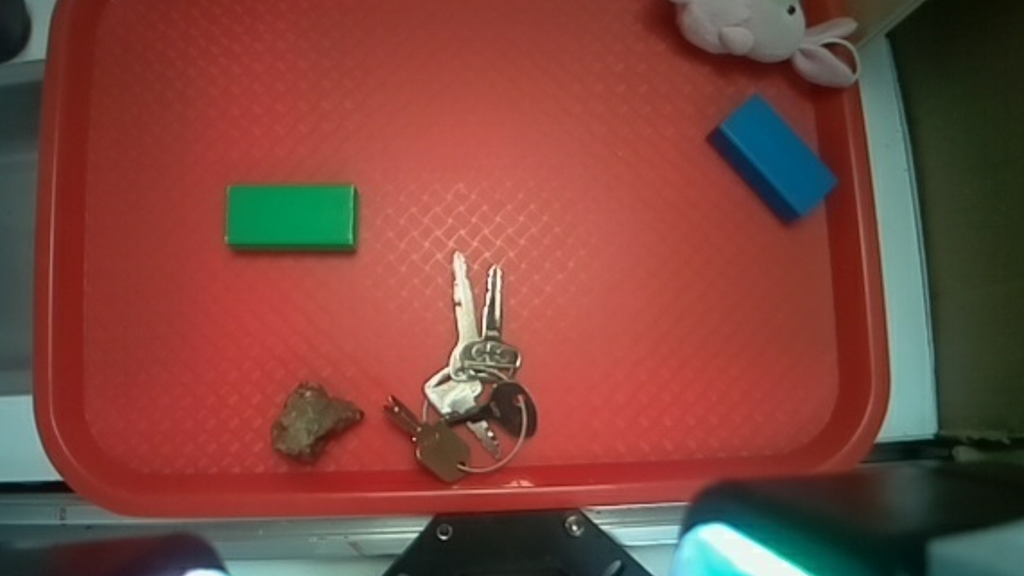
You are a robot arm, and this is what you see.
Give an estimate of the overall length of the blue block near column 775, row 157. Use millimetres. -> 63 millimetres
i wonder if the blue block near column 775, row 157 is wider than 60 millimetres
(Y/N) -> N
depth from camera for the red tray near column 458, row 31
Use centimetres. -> 29.6 centimetres
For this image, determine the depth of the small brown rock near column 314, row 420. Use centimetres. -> 25.7 centimetres
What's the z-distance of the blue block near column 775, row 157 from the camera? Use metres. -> 0.283 metres
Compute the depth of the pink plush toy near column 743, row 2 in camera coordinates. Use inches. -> 10.5 inches
